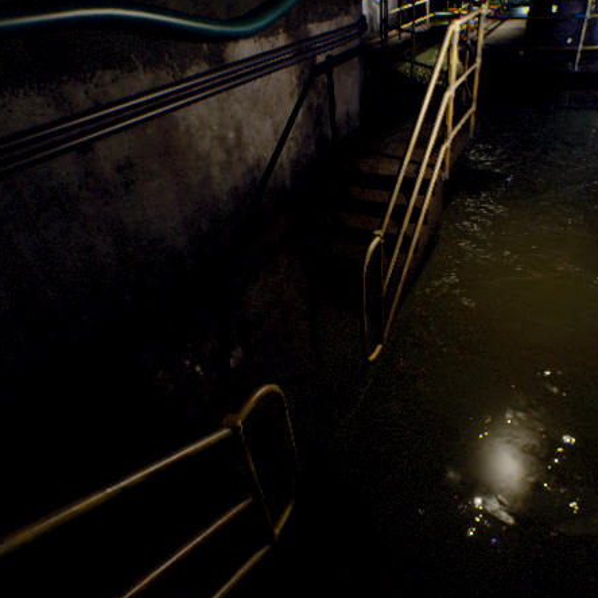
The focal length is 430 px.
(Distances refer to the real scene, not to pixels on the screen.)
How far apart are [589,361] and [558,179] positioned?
3.50 m

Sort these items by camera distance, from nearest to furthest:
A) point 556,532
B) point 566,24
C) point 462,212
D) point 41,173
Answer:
point 41,173
point 556,532
point 462,212
point 566,24

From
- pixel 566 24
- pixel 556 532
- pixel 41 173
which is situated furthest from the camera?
pixel 566 24

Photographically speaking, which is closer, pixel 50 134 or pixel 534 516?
pixel 50 134

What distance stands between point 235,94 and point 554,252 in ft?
11.7

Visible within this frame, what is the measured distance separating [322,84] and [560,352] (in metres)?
3.43

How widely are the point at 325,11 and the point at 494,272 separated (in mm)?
3131

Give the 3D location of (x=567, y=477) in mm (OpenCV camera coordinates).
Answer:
(1628, 1069, 2629)

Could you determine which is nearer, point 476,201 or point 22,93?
point 22,93

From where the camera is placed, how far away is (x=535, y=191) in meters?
5.50

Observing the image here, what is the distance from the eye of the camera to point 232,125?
340 cm

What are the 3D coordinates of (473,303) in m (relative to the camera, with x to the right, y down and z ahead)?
(1.62, 0.03, 3.95)

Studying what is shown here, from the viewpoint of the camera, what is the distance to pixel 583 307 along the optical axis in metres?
3.72

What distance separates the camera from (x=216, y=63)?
10.1ft

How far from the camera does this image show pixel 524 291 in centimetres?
399

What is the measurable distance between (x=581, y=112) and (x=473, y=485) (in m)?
7.46

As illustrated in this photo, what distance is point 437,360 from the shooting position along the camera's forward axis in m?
3.48

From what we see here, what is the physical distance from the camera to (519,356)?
11.1 ft

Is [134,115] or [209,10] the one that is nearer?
[134,115]

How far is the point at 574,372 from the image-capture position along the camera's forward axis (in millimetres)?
3206

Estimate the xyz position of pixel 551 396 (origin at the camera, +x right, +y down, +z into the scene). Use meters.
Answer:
(1.81, 0.69, 3.07)

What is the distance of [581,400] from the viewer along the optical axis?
9.89 feet

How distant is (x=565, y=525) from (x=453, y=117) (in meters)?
4.57
